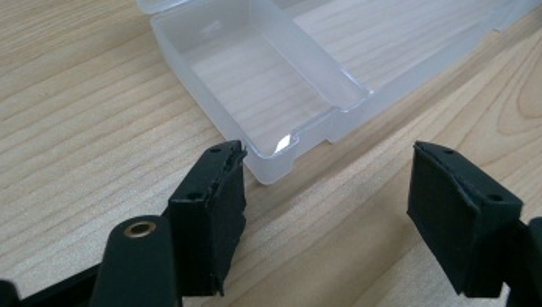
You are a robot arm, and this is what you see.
Find the box and give the pixel. If something is missing from the image, reply "N/A".
x=276, y=70
